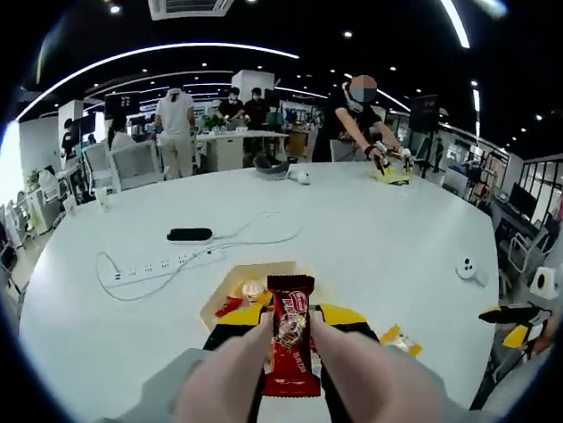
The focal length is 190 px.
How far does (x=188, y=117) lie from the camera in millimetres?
1750

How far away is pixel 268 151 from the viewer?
370.9 centimetres

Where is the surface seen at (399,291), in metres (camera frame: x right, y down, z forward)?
(0.238, 0.160, 0.302)

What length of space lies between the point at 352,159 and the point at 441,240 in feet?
3.53

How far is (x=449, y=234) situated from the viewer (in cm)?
49.9

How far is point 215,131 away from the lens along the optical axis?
263.0 cm

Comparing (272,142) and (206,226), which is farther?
(272,142)

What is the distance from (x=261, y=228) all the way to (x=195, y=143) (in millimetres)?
2143

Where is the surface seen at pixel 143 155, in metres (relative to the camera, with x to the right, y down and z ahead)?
(-1.137, -0.468, 1.206)

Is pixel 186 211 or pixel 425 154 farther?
pixel 425 154

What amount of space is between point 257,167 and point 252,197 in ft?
0.75

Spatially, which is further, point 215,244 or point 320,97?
point 320,97

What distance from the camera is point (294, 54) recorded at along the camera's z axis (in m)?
3.04

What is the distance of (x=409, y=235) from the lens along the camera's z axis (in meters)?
0.49

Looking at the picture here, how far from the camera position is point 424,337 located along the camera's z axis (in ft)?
0.65

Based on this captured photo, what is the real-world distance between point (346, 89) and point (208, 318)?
1.49 meters

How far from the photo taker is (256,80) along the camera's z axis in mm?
4510
